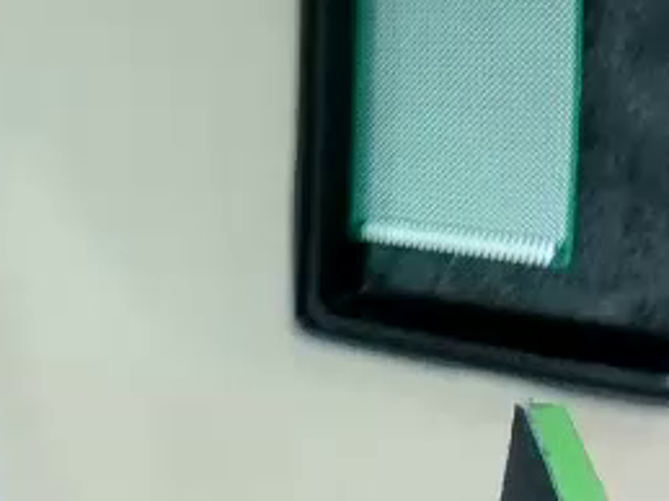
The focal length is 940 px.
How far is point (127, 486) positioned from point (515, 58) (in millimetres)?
264

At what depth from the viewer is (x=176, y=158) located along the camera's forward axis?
37.3 cm

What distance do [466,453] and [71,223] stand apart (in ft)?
0.677

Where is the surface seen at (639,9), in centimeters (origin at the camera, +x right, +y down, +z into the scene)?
(9.1, -6.9, 25.8)

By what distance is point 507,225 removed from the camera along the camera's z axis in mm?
289

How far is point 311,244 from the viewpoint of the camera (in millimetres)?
308

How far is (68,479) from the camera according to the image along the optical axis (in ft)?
1.437

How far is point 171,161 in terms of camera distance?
0.374 meters

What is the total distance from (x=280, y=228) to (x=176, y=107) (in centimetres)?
6.8

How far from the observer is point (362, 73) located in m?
0.309

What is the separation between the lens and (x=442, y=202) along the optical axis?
30.0 centimetres

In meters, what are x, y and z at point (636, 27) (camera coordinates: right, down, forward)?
(0.090, -0.064, 0.259)

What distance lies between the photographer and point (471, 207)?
0.969 ft

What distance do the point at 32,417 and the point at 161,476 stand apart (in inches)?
3.44

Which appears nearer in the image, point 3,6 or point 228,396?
point 228,396

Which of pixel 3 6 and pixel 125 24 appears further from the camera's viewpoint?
pixel 3 6

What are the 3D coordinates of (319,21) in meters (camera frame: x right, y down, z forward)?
(-0.004, -0.074, 0.295)

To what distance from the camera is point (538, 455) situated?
12.4cm

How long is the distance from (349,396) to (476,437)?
0.052 meters

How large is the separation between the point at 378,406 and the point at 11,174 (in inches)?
8.46
